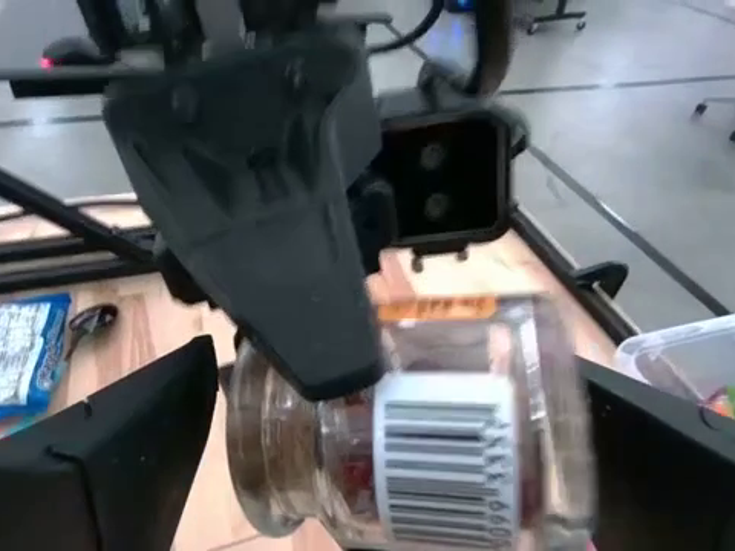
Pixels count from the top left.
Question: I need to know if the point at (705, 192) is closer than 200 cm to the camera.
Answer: no

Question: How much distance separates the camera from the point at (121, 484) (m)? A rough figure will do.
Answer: 0.07 m

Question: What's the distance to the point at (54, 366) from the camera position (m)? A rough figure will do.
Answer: 0.46 m

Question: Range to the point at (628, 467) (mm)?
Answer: 80 mm

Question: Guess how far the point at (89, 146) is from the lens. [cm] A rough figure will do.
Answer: 251 cm

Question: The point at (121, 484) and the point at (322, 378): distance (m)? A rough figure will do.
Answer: 0.03 m

